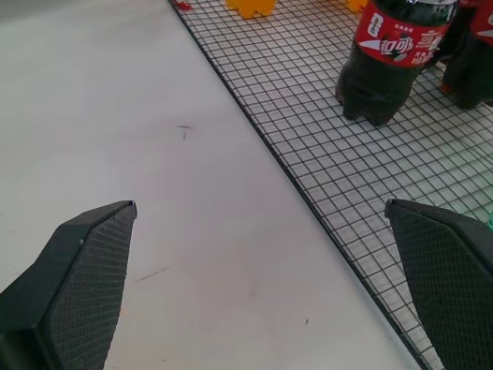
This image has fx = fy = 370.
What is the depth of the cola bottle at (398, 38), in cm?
27.2
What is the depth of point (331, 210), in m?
0.266
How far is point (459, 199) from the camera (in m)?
0.283
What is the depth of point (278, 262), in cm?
23.6
